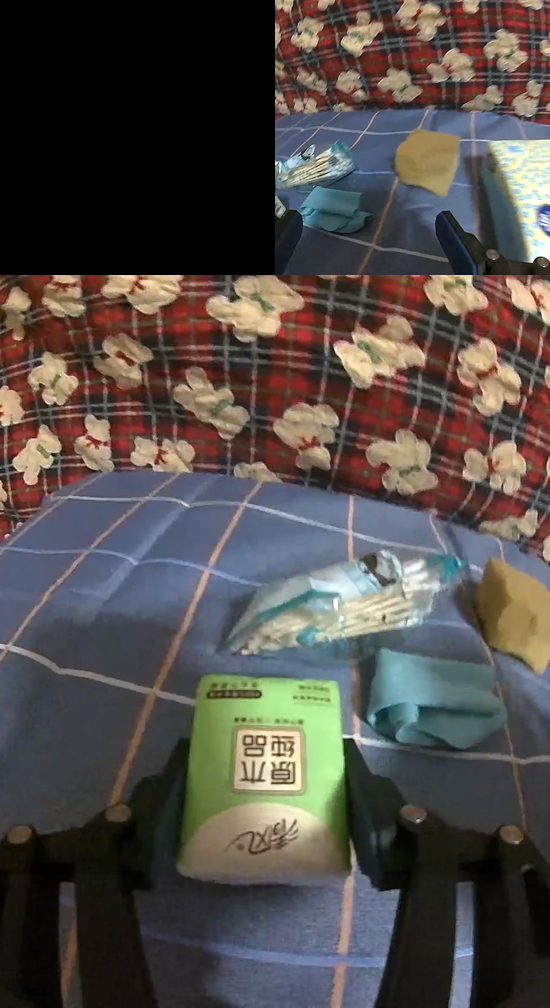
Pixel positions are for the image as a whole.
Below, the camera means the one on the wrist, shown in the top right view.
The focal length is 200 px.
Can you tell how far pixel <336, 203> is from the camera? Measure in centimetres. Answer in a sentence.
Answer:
Pixel <336, 203> is at a depth of 17 centimetres.
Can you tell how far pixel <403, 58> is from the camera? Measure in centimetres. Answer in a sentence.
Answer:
Pixel <403, 58> is at a depth of 32 centimetres.
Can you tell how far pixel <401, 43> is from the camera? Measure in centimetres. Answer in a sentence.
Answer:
Pixel <401, 43> is at a depth of 30 centimetres.
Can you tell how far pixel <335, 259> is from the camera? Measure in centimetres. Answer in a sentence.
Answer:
Pixel <335, 259> is at a depth of 13 centimetres.
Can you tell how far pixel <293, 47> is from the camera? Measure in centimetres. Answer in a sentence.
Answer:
Pixel <293, 47> is at a depth of 31 centimetres.
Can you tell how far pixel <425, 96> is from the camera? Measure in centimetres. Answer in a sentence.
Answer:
Pixel <425, 96> is at a depth of 36 centimetres.
